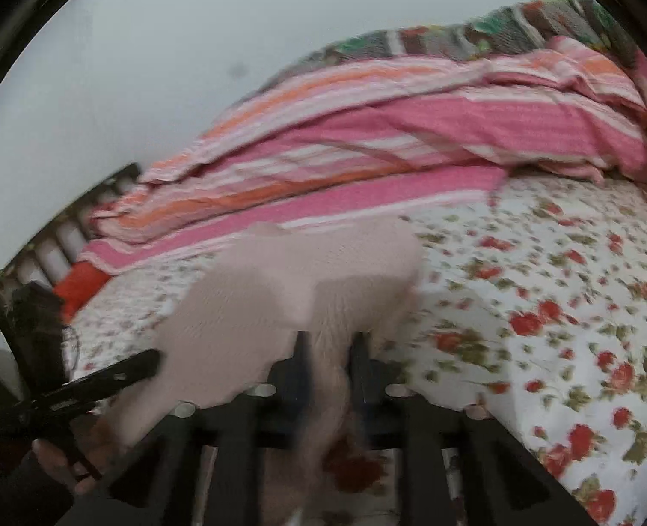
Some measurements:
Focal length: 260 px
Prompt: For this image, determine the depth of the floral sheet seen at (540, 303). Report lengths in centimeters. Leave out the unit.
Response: 13.2

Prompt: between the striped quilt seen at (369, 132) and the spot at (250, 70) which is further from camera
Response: spot at (250, 70)

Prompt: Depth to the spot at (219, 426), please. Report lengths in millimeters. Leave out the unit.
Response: 62

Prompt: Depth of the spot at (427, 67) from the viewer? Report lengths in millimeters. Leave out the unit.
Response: 296

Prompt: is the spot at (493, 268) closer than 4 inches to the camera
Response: No

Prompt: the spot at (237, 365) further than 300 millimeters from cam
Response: No

